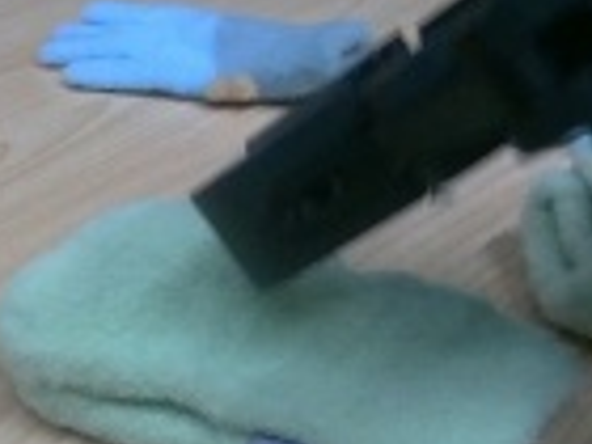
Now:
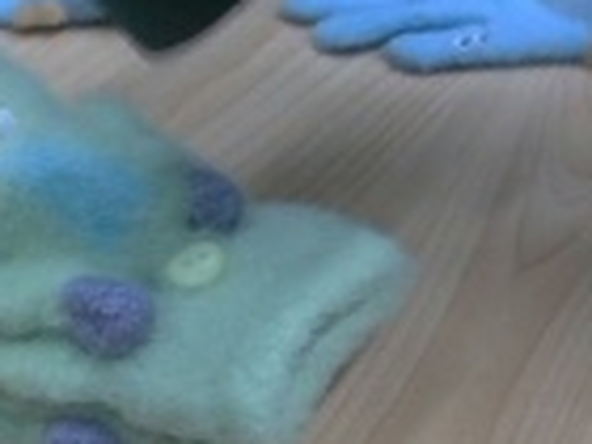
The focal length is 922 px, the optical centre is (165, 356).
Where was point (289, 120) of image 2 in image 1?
[477, 201]
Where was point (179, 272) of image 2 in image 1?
moved
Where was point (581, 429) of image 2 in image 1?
out of view
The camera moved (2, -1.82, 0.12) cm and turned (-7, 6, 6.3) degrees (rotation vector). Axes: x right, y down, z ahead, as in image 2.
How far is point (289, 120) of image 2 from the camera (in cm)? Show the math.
Same point in image 1: (477, 201)
Lens distortion: small
With the camera's turn undone = (477, 201) rotated by (7, -6, -6.3) degrees = (356, 60)
Parallax in x = 356 − 289 = 67 px
Pixels from centre = 356 − 165 = 191 px
Depth = (focal length × move right − pixels from centre × move ahead) / parallax = (922 × 2 − 191 × 0.12) / 67 = (1844 − 22.92) / 67 = 1821.08 / 67 = 27.2 cm
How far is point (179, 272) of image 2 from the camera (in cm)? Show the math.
Same point in image 1: it moved, so can't triangulate
Depth ≈ 16.8 cm
